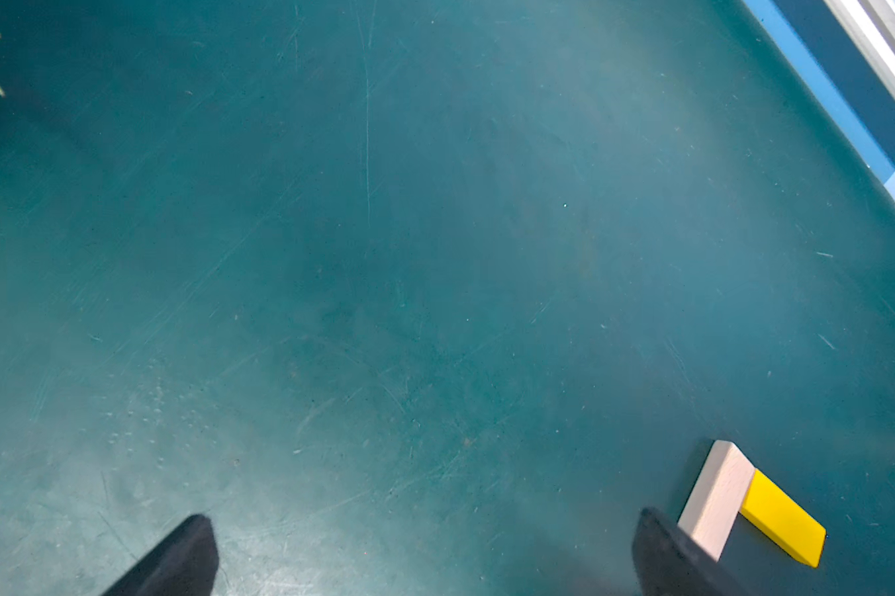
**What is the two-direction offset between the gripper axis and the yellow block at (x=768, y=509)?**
Shift 24.5 cm to the right and 21.1 cm down.

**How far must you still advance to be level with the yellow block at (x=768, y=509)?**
About 14.0 cm.

